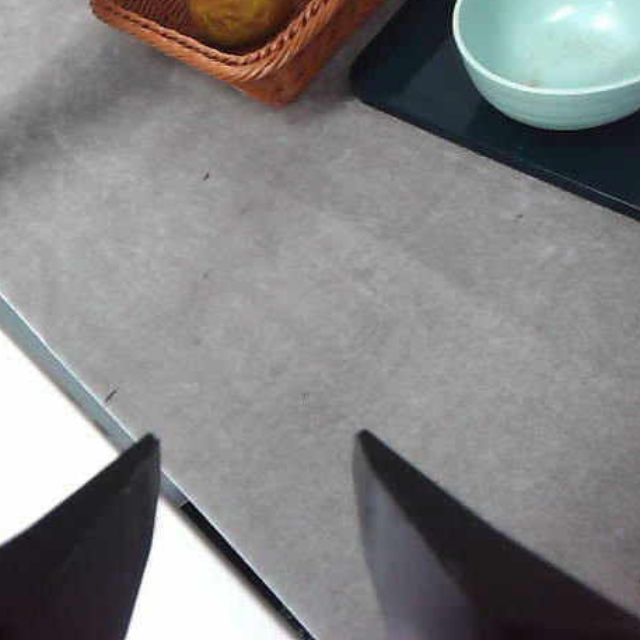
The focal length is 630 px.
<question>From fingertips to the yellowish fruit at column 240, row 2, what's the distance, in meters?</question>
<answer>0.38 meters</answer>
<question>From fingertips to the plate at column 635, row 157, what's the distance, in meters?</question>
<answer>0.30 meters</answer>
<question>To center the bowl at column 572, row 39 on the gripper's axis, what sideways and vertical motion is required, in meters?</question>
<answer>0.18 meters to the right; 0.08 meters up</answer>
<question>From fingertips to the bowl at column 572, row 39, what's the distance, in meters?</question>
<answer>0.35 meters</answer>
